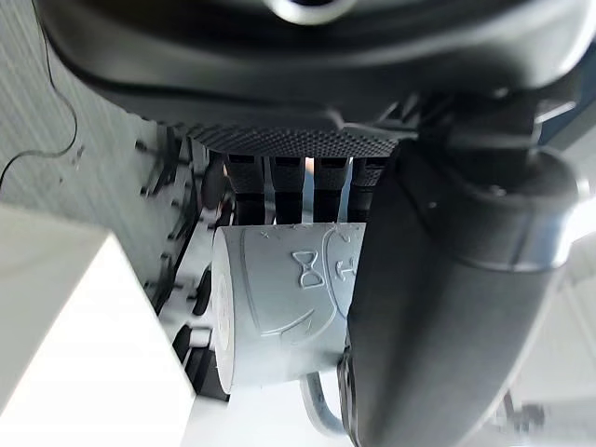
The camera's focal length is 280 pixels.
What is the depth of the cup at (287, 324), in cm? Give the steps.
True size ≈ 6.1 cm
Endpoints: (287, 225), (287, 381)
Size in pixels = 381 - 225 = 156 px
Distance from the camera = focal length * true size / size in pixels = 280 * 6.1 / 156 = 10.9 cm
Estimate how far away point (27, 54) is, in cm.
88.8
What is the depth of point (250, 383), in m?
0.10
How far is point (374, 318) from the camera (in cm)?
6.4
